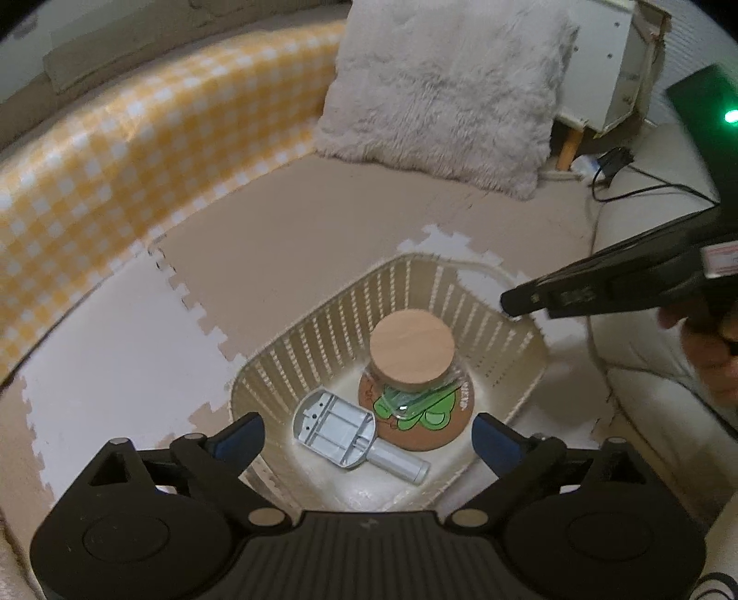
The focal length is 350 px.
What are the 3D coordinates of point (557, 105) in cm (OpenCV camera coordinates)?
(32.2, -39.1, 41.7)

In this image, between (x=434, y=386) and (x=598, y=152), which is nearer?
(x=434, y=386)

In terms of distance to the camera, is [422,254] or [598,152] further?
[598,152]

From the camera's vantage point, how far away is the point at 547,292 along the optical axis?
0.156 meters

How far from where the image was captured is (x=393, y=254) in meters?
0.389

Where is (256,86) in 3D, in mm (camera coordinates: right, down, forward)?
(-153, -345, 364)

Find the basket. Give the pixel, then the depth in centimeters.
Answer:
(295, 350), 23.3 centimeters

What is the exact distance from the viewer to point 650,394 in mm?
243

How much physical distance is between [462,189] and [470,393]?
12.88 inches

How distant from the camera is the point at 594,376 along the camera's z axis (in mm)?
294

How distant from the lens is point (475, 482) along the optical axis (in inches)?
9.74

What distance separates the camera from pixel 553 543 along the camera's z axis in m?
0.047

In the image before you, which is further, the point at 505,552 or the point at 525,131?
the point at 525,131

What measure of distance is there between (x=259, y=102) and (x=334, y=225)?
0.742 feet

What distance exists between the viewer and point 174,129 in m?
0.323

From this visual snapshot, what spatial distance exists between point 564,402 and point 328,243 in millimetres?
315

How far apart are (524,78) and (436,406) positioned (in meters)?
0.434

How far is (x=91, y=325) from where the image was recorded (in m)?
0.347
